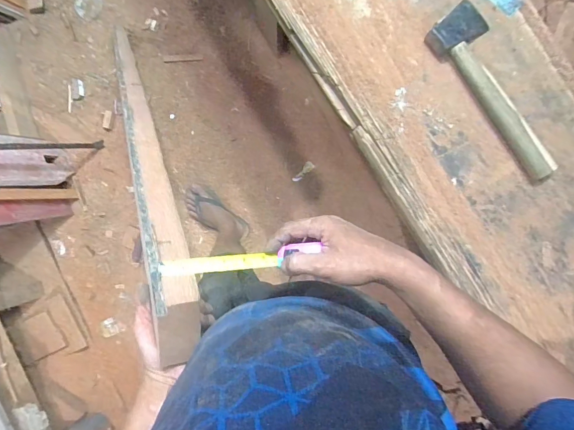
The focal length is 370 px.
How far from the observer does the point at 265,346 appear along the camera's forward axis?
34.5cm

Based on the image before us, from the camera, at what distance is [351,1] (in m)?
0.77

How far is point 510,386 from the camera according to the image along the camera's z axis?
0.35 metres

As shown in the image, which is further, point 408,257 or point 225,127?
point 225,127

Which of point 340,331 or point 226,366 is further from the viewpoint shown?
point 340,331

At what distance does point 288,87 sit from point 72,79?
81.3 cm

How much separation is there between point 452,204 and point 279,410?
0.59 meters

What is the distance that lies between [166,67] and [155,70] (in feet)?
0.15

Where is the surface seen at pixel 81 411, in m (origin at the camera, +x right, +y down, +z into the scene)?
(-0.726, 0.695, 1.252)

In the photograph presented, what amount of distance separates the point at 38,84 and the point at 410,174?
4.605 feet

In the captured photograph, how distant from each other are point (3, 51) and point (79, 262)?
0.83 metres

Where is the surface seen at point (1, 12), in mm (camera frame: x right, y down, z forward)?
(-1048, -743, 1348)

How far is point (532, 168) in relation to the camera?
2.429 ft

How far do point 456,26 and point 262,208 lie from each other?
84.0 cm

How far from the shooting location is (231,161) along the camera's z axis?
139.8 centimetres

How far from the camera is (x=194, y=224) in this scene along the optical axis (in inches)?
54.36

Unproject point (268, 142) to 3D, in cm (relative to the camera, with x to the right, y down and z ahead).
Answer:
(-7.0, -26.9, 140.4)

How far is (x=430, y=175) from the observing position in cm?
74.4

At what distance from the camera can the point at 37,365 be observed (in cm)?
123.9

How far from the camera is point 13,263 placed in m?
1.28

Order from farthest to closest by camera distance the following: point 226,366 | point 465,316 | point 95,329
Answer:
point 95,329, point 465,316, point 226,366

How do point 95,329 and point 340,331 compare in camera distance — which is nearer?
point 340,331

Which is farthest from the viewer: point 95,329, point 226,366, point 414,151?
point 95,329
